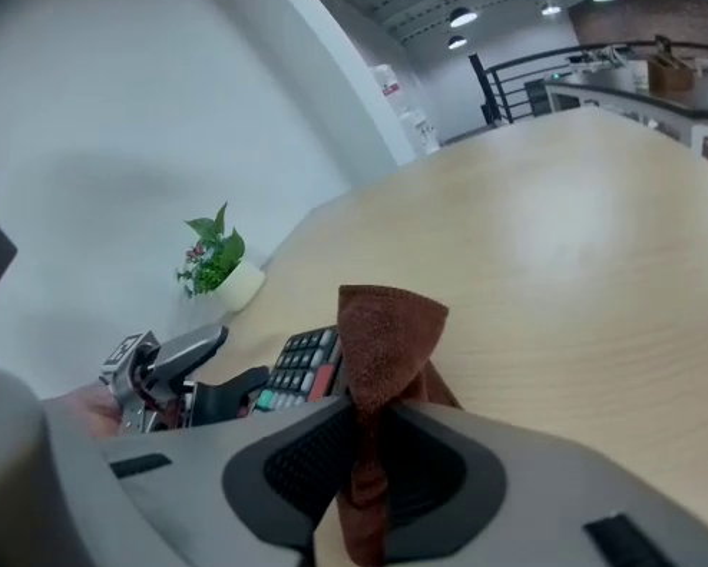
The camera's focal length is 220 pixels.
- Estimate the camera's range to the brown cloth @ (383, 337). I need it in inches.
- 3.9 inches.
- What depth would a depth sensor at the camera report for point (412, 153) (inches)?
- 53.7 inches.
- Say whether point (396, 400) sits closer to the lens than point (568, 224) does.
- Yes.
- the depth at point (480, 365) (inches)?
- 5.2 inches.
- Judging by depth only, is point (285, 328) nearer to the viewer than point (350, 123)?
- Yes.
